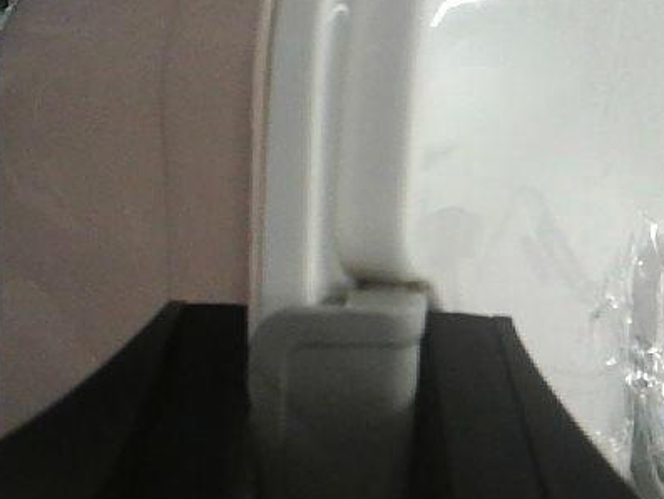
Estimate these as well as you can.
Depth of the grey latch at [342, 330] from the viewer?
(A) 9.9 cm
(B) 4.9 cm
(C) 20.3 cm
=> A
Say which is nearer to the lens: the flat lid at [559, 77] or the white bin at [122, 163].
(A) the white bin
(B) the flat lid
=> B
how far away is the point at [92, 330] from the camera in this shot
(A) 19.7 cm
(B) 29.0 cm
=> A
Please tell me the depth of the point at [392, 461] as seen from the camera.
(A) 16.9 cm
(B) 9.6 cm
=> B
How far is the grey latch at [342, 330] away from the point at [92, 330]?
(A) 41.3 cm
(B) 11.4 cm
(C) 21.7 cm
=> B
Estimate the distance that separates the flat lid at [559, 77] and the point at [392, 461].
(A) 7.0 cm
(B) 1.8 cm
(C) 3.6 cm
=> A
